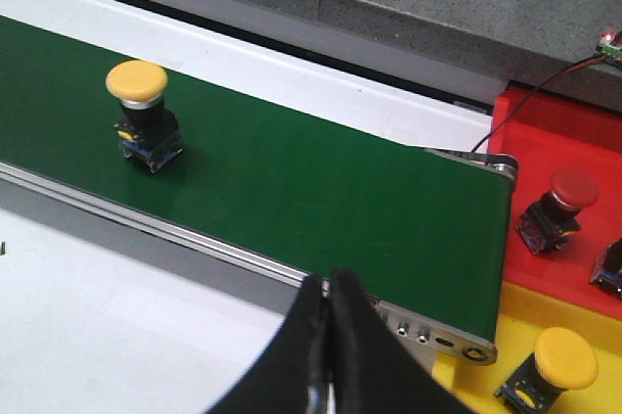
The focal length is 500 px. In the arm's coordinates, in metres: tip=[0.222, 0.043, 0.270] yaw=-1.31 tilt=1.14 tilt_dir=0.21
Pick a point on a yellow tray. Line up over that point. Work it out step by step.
Yellow tray: pixel (613, 324)
Where the gripper would land: below the image
Offset right in the image: about 0.236 m
Offset up in the image: about 0.128 m
Image right, in the arm's axes = (cos(yaw), sin(yaw)) = (cos(-1.31), sin(-1.31)) = (0.258, -0.966)
Image up, in the arm's axes = (-sin(yaw), cos(yaw)) = (0.966, 0.258)
Move = offset right * image right + offset up * image up = 0.236 * (0.258, -0.966) + 0.128 * (0.966, 0.258) = (0.185, -0.195) m
Target = tip + move = (0.222, 0.043) + (0.185, -0.195) = (0.407, -0.152) m
Distance to move = sqrt(0.185^2 + (-0.195)^2) = 0.269 m
Lined up before the move (within 0.02 m)? 0.269 >= 0.02, so no
